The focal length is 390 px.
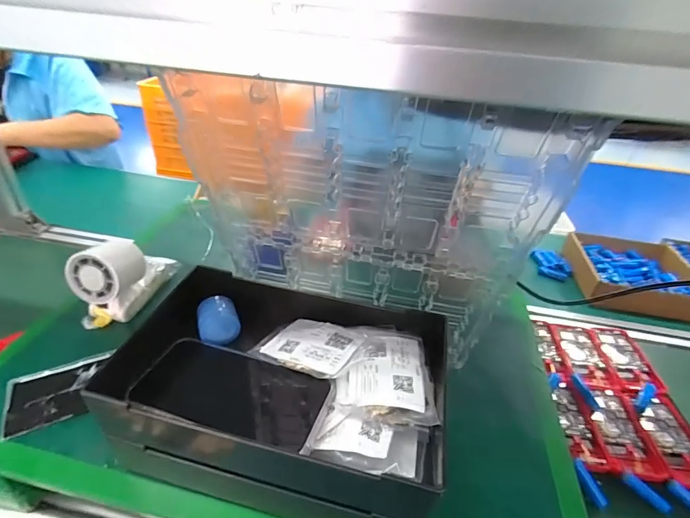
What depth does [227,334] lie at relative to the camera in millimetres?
370

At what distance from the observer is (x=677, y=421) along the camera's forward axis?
1.712 ft

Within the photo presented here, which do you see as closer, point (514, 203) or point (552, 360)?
point (514, 203)

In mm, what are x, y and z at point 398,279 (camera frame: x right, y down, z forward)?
(51, 19, 370)

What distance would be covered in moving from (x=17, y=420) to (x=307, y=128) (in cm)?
38.5

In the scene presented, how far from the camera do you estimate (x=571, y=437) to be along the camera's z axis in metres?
0.489

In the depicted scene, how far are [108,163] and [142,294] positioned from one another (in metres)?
0.954

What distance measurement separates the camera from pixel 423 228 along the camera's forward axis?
0.304 meters

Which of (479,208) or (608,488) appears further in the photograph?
(608,488)

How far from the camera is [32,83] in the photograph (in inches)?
39.60

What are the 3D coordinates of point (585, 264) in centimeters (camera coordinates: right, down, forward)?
(46.2, 1.1, 75.8)

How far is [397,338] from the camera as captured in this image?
14.31 inches

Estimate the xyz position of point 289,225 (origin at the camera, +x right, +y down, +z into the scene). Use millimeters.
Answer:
(-47, -28, 331)

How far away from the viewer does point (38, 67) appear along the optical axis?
995mm

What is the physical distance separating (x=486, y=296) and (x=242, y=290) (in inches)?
9.76

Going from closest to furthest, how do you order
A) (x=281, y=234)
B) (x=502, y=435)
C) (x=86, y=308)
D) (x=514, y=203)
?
1. (x=514, y=203)
2. (x=281, y=234)
3. (x=502, y=435)
4. (x=86, y=308)

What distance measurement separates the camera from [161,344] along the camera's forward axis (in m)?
0.348

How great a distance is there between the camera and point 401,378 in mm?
316

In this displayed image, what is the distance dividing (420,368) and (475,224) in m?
0.128

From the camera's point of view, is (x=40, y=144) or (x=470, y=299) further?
(x=40, y=144)

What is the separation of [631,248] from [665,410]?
0.413 m

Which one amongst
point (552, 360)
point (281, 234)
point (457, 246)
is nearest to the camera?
point (457, 246)

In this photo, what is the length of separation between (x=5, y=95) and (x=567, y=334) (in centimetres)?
139.9
